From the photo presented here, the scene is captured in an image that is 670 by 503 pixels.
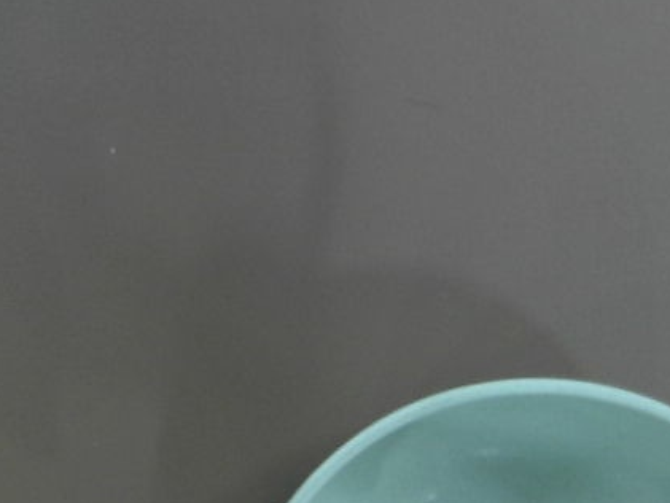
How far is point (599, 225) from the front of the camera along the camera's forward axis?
0.720ft

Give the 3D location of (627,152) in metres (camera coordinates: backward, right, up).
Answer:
(-0.220, 0.085, 0.029)

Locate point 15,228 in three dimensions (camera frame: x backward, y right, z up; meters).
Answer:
(-0.218, -0.096, 0.007)

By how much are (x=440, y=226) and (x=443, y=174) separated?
0.015 meters

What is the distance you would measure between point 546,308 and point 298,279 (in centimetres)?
7.3

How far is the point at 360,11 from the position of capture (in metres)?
0.220

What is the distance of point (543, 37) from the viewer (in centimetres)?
22.0

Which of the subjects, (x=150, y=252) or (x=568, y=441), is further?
(x=150, y=252)

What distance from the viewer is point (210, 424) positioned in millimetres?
218

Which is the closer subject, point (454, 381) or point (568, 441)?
point (568, 441)

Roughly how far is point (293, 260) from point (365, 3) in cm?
7.8

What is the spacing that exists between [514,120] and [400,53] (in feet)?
0.127

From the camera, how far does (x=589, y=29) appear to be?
220 millimetres

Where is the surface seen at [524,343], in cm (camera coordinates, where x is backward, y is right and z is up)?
(-21.9, 5.5, -2.7)

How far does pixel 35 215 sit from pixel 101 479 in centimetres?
8.2

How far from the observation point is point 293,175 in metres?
0.219

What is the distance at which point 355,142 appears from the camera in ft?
0.719

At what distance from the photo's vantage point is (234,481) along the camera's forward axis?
0.716 feet

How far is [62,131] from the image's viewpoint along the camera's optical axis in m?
0.219

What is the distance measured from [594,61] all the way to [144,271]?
0.478 feet
